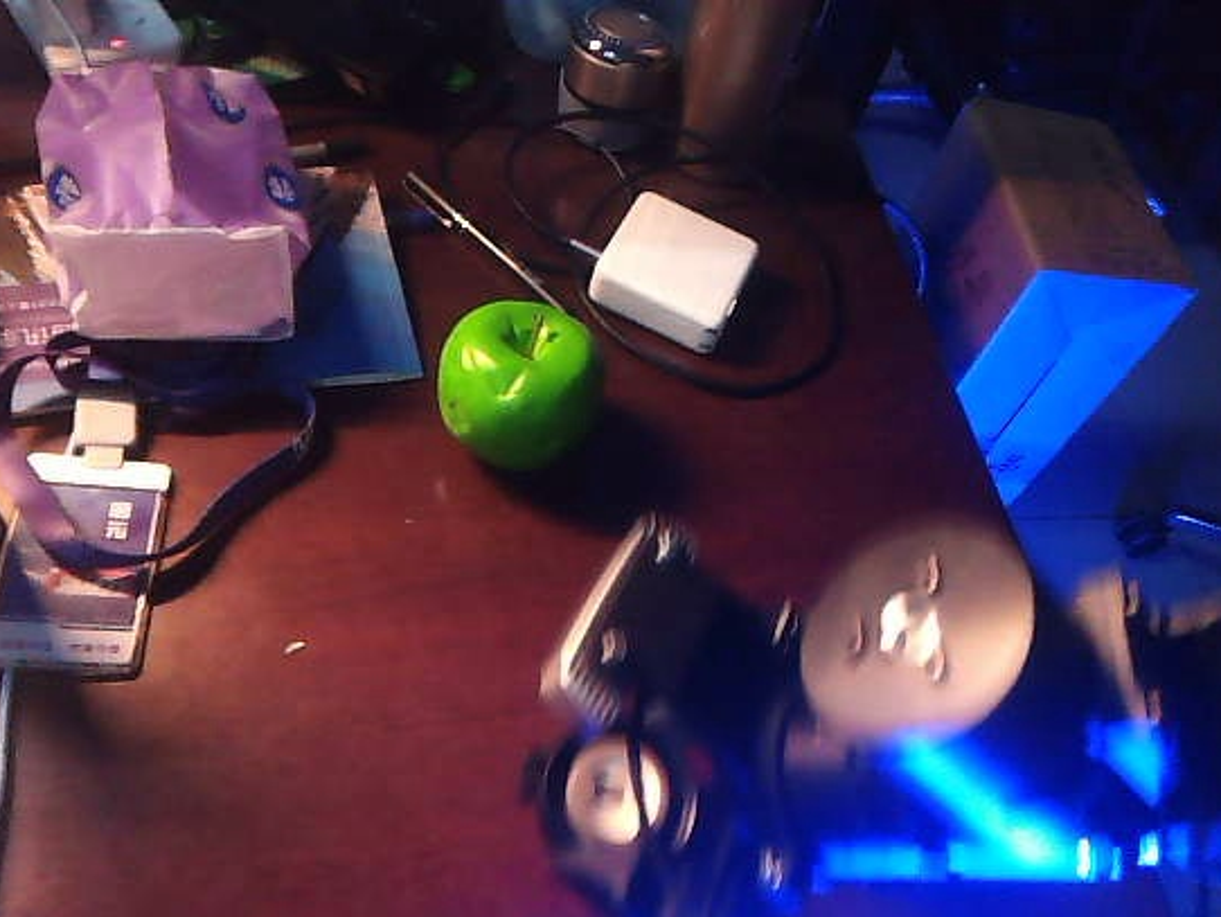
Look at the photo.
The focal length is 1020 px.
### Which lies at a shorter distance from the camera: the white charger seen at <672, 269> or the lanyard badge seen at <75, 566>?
The lanyard badge

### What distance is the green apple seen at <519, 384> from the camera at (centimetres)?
~46.4 cm

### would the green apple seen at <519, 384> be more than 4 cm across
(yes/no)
Yes

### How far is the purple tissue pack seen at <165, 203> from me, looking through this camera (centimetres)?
~44.2 cm

